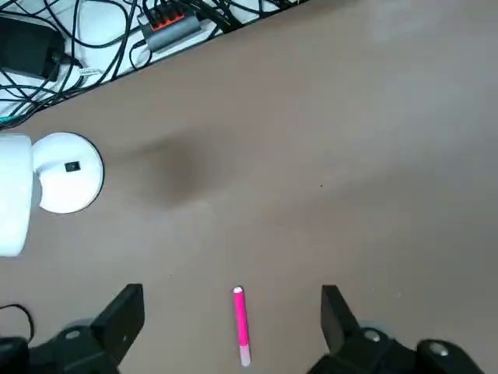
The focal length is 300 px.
How much more forward travel do the fingers need to be level with the pink pen?
Answer:
13.0 inches
